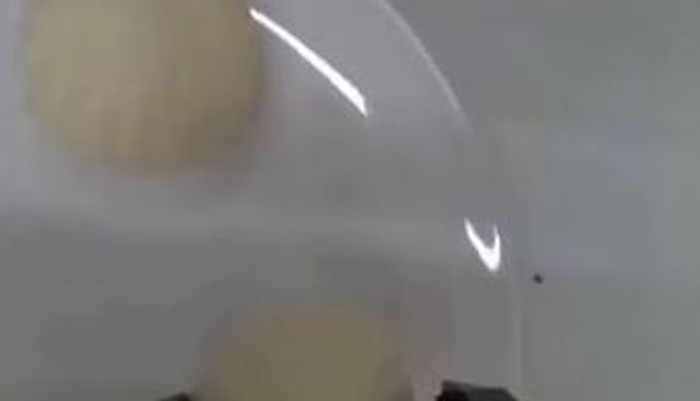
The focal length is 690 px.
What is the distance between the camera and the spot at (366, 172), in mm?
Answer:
264 mm.
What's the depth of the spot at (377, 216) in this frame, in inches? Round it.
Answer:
10 in.
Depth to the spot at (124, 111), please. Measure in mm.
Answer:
234 mm.
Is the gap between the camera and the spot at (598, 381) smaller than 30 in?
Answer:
Yes.
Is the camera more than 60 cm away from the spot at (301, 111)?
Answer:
No.
